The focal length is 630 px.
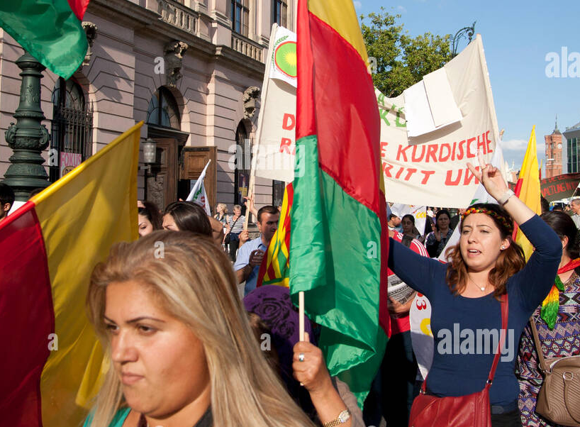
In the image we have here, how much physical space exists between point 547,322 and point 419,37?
30.1 m

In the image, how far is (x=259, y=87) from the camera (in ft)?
78.2

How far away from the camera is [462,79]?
512 cm

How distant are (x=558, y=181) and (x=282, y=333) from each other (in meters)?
7.35

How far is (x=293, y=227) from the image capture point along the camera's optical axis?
2.15m

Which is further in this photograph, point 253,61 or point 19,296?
point 253,61

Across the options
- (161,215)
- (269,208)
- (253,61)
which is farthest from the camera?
(253,61)

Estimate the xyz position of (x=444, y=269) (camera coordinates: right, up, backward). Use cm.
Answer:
(76, -28, -318)

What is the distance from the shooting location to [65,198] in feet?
7.24

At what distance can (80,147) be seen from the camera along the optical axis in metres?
15.2

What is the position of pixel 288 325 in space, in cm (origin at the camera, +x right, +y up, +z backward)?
(-1, -47, -265)

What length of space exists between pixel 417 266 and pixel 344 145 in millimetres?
885

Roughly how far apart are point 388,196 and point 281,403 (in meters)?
3.51

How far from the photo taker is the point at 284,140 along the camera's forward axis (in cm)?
525

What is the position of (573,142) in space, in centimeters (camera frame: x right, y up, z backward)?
(2807, 708, -6338)

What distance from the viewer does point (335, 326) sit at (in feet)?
7.57

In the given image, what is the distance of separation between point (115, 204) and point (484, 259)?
169 cm

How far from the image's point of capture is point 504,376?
292cm

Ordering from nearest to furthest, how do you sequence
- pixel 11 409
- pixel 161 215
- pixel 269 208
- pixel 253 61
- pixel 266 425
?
1. pixel 266 425
2. pixel 11 409
3. pixel 161 215
4. pixel 269 208
5. pixel 253 61

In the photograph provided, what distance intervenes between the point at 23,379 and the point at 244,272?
3.23 meters

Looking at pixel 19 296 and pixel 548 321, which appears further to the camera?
pixel 548 321

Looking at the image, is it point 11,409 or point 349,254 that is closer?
point 11,409

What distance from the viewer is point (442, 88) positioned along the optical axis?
514 cm
